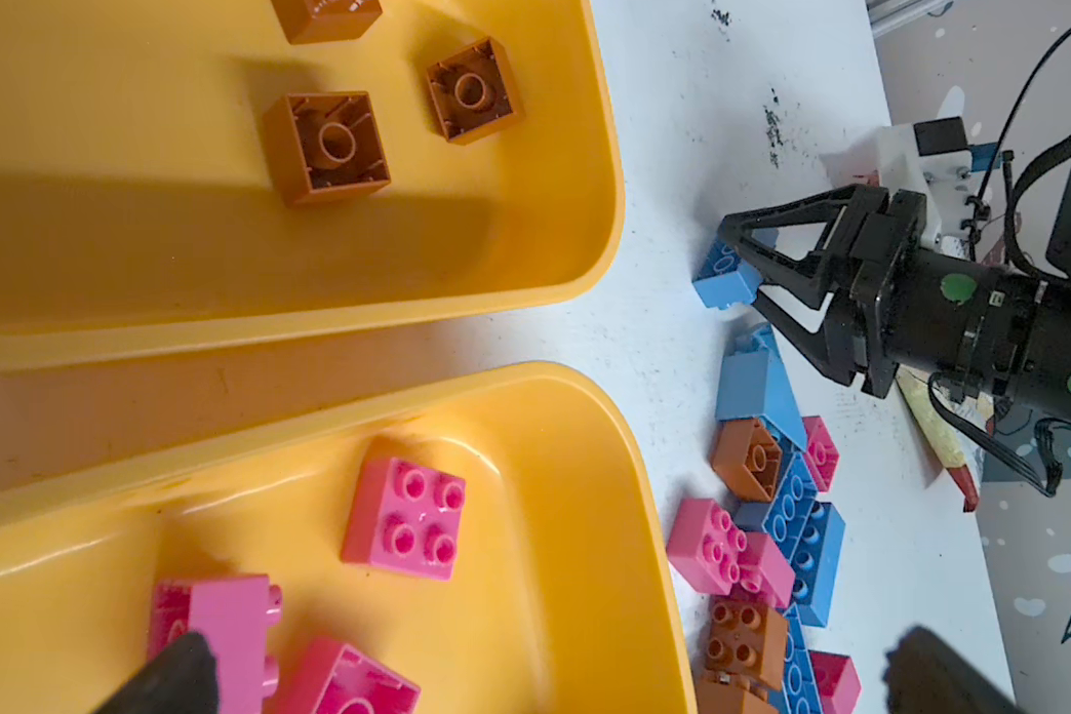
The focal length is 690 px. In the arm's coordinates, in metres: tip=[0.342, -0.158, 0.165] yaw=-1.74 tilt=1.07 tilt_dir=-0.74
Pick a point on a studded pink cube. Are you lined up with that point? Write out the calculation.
Studded pink cube: pixel (229, 608)
Where the gripper would land if it went straight down: (223, 612)
Gap right in the image ~ 0.001 m
Gap up in the image ~ 0.001 m
Image right, in the arm's axes = (cos(yaw), sin(yaw)) = (cos(-1.74), sin(-1.74)) = (-0.168, -0.986)
Image up, in the arm's axes = (-sin(yaw), cos(yaw)) = (0.986, -0.168)
Move = gap right * image right + gap up * image up = 0.001 * (-0.168, -0.986) + 0.001 * (0.986, -0.168) = (0.001, -0.001) m
New position = tip + move = (0.342, -0.158) + (0.001, -0.001) = (0.343, -0.159) m
Length of the move = sqrt(0.001**2 + (-0.001)**2) = 0.001 m
Lined up (within 0.02 m)? 0.001 < 0.02, so yes
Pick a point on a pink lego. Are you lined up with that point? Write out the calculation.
Pink lego: pixel (345, 707)
Where the gripper would land if it went straight down: (223, 612)
Gap right in the image ~ 0.041 m
Gap up in the image ~ -0.025 m
Image right, in the arm's axes = (cos(yaw), sin(yaw)) = (cos(-1.74), sin(-1.74)) = (-0.168, -0.986)
Image up, in the arm's axes = (-sin(yaw), cos(yaw)) = (0.986, -0.168)
Move = gap right * image right + gap up * image up = 0.041 * (-0.168, -0.986) + (-0.025) * (0.986, -0.168) = (-0.032, -0.036) m
New position = tip + move = (0.342, -0.158) + (-0.032, -0.036) = (0.310, -0.194) m
Length of the move = sqrt((-0.032)**2 + (-0.036)**2) = 0.048 m
Lined up (within 0.02 m)? 0.048 >= 0.02, so no
